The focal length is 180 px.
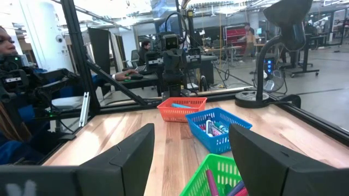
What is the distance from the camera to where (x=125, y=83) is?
1144 mm

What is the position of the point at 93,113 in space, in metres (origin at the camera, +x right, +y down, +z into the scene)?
(-0.361, 0.064, 0.770)

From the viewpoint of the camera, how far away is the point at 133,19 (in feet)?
13.863

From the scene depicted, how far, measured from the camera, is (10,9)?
3.525 meters

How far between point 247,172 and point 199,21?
451.1 cm

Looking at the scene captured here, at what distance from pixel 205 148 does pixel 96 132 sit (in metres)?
0.380

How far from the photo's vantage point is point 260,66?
0.614m

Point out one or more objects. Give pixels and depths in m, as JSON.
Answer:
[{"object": "blue basket", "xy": [215, 129], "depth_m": 0.463}, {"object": "green basket", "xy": [211, 182], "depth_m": 0.263}]

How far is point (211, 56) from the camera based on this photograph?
1302mm

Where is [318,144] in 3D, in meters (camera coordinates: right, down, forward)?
(0.326, 0.103, 0.402)

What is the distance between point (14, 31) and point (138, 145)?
510.8cm

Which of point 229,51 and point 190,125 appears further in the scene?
point 229,51

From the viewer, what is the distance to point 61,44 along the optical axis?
351.9 centimetres

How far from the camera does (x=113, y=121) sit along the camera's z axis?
671mm

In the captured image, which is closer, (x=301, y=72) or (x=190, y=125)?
(x=190, y=125)

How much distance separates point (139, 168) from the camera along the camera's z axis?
0.253ft

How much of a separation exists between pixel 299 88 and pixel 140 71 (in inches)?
130.09

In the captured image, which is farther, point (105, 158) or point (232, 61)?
point (232, 61)
